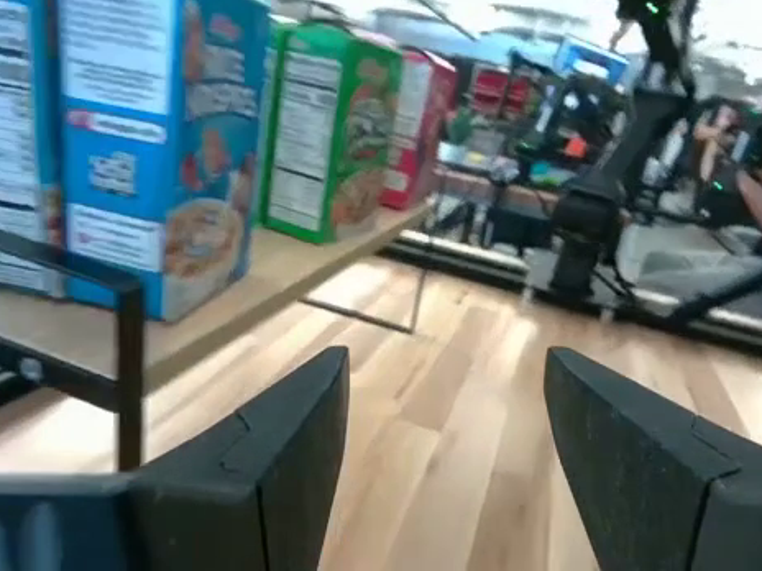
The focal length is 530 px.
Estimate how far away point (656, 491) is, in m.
0.067
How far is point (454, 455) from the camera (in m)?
0.394
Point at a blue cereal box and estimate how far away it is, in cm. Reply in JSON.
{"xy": [163, 38], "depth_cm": 16.2}
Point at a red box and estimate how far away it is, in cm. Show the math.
Location: (429, 76)
Opposite edges: (407, 207), (432, 54)
Size in the image = √((432 − 407)² + (207 − 54)²) = 155 px
Physical size ≈ 12.1 cm
Distance from the camera = focal length × physical size ÷ size in the image = 530 × 12.1 ÷ 155 = 41.4 cm
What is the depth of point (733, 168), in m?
1.861
